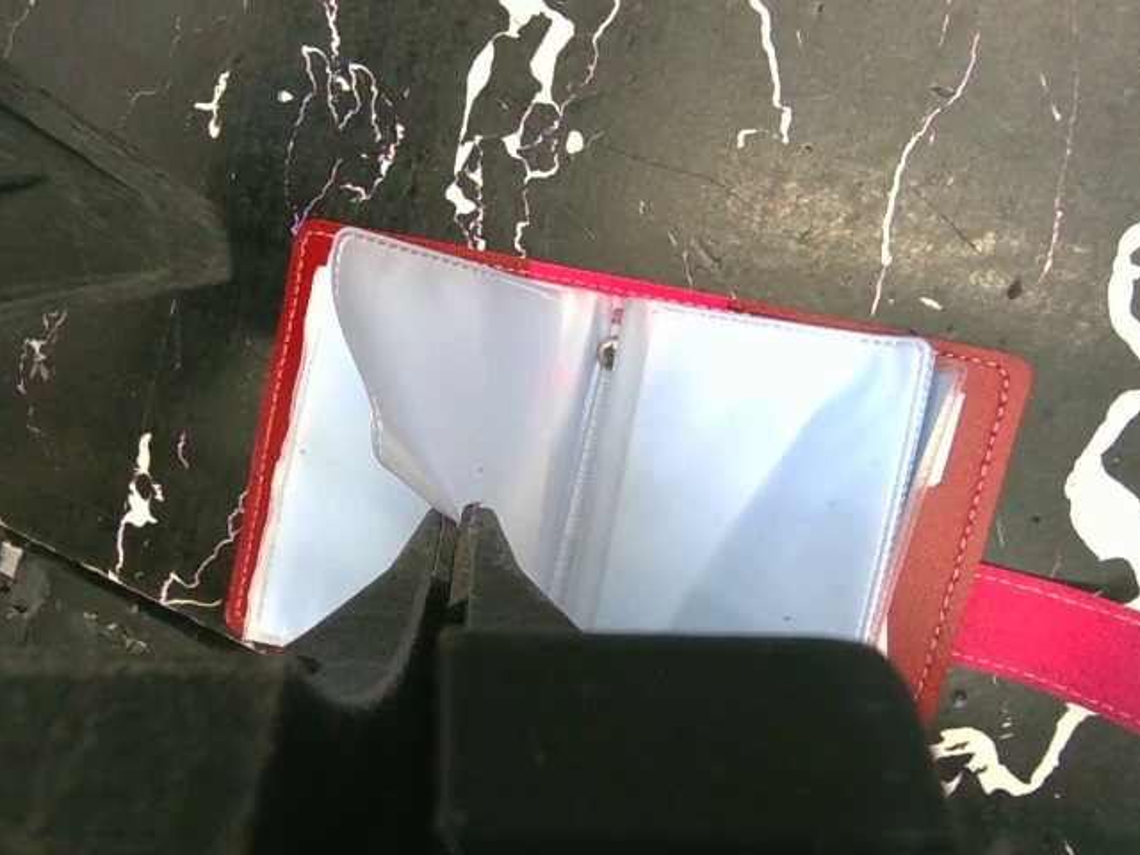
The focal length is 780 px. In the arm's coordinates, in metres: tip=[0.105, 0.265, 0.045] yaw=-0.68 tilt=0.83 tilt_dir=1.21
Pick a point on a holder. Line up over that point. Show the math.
Holder: at (989, 497)
Spot straight below the gripper: (508, 497)
Error right in the picture ≈ 0.099 m
Error up in the picture ≈ 0.005 m
Picture right, in the arm's axes = (cos(yaw), sin(yaw)) = (cos(-0.68), sin(-0.68)) = (0.778, -0.629)
Picture up, in the arm's axes = (-sin(yaw), cos(yaw)) = (0.629, 0.778)
Move = error right × picture right + error up × picture up = 0.099 × (0.778, -0.629) + 0.005 × (0.629, 0.778) = (0.080, -0.058) m
New position = tip + move = (0.105, 0.265) + (0.080, -0.058) = (0.185, 0.207) m
Length of the move = √(0.080² + (-0.058)²) = 0.099 m
Lined up before moving (within 0.02 m)? 0.099 ≥ 0.02, so no
